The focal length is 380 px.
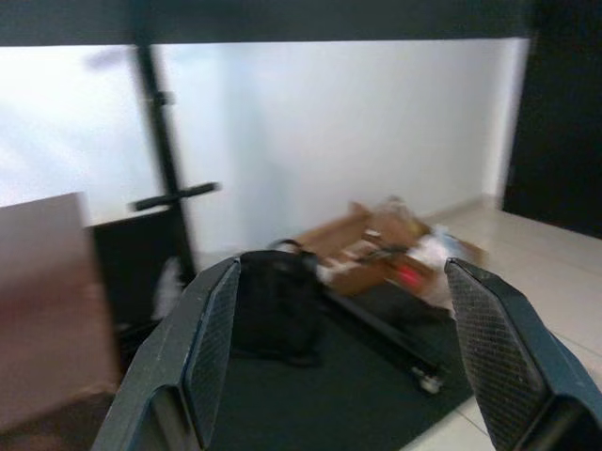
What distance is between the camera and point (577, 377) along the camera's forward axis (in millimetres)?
66

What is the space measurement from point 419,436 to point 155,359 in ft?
3.288

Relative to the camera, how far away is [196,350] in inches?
2.91

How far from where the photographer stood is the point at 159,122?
93.3 centimetres

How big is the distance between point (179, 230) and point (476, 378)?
1.020 meters

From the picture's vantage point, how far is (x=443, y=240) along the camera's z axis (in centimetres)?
133.7

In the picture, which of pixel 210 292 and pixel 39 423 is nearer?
pixel 210 292

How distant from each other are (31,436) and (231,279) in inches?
11.91

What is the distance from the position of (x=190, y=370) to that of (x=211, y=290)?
0.022 meters

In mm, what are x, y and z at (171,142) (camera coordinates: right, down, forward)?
(-326, -197, 965)

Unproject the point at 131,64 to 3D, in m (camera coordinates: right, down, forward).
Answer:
(-0.460, -0.423, 1.035)

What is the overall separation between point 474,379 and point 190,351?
0.067 m

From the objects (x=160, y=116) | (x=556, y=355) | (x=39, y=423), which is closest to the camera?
(x=556, y=355)

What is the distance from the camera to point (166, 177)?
3.242 ft

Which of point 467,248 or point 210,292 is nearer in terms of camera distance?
point 210,292

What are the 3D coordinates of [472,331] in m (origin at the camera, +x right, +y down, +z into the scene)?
(0.042, 0.027, 0.094)

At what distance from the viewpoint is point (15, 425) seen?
0.280m

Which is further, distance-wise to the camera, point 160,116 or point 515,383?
point 160,116

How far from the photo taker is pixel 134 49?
0.888 metres

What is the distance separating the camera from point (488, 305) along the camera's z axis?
0.280 feet

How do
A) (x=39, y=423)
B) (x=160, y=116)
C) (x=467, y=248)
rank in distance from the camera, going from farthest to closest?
1. (x=467, y=248)
2. (x=160, y=116)
3. (x=39, y=423)

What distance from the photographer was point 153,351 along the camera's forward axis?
0.073 m
